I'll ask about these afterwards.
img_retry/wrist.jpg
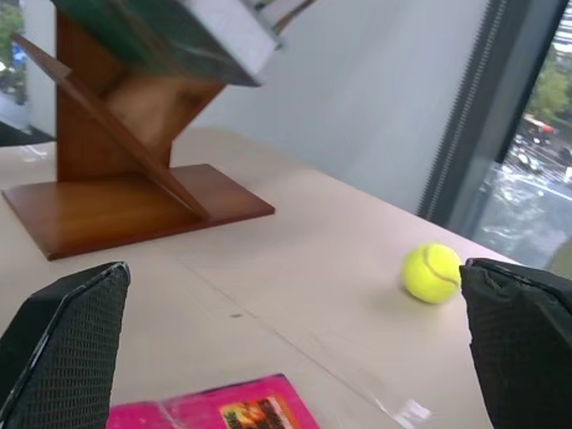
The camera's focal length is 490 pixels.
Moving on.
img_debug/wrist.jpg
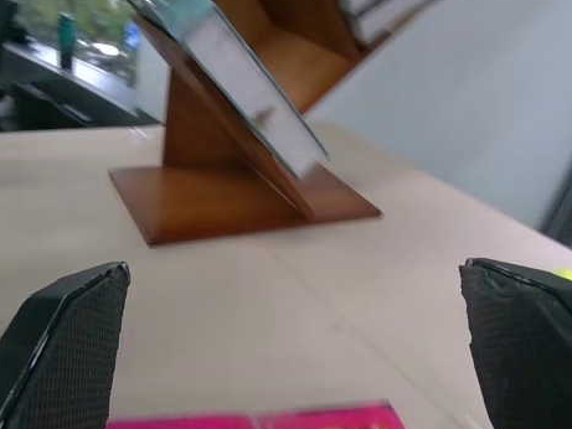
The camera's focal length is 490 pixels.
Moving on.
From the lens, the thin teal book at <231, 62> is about 13 inches away.
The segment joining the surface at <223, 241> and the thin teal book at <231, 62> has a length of 7 inches.
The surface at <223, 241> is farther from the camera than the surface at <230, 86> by 5 inches.
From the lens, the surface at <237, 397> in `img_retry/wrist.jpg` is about 12 inches away.
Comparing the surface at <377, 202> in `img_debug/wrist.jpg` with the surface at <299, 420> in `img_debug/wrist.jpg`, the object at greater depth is the surface at <377, 202> in `img_debug/wrist.jpg`.
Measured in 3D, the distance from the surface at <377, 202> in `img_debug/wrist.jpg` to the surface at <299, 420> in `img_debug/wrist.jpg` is 15 inches.
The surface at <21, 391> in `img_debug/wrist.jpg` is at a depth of 2 inches.
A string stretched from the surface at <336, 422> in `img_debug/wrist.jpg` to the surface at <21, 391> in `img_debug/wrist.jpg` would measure 10 inches.
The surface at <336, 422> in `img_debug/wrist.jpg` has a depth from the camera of 11 inches.
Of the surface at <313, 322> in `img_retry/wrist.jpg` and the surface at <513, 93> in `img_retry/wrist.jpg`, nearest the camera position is the surface at <313, 322> in `img_retry/wrist.jpg`.
